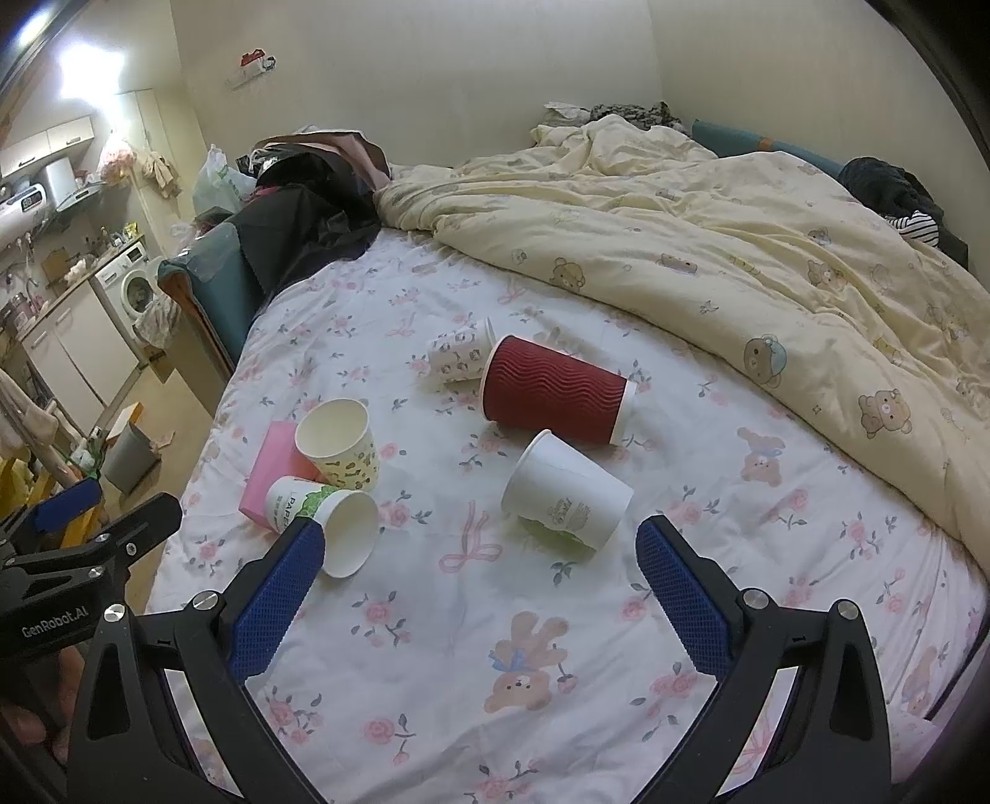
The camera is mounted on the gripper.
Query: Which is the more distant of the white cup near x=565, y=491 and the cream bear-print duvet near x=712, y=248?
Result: cream bear-print duvet
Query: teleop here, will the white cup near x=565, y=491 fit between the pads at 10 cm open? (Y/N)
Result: Y
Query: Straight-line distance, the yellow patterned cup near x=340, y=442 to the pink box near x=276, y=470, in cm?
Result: 7.3
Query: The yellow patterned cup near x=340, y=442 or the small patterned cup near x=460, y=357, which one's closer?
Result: yellow patterned cup
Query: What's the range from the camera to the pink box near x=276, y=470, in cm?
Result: 30.8
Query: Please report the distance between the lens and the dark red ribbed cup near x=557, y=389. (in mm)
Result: 318
